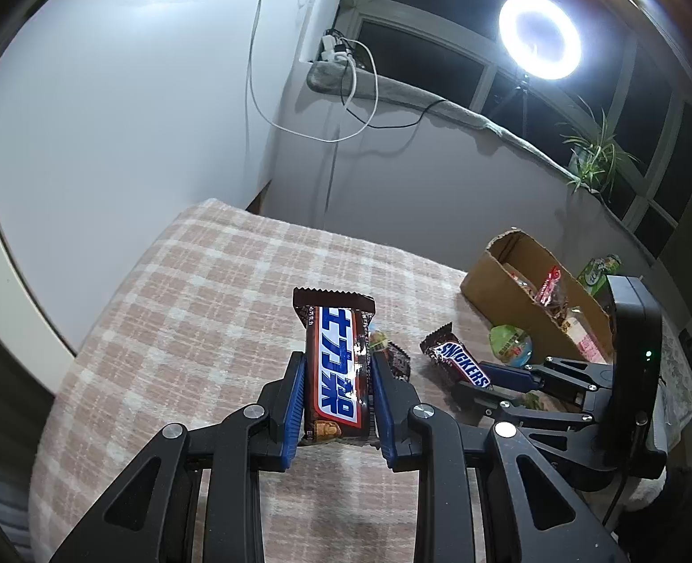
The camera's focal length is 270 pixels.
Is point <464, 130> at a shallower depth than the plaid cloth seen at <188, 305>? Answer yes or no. no
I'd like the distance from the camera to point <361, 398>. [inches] about 3.8 inches
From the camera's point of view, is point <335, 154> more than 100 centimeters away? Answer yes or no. no
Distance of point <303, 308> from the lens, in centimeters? about 12.6 centimeters
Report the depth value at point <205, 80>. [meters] about 0.217 meters
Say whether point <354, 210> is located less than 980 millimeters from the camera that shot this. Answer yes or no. yes
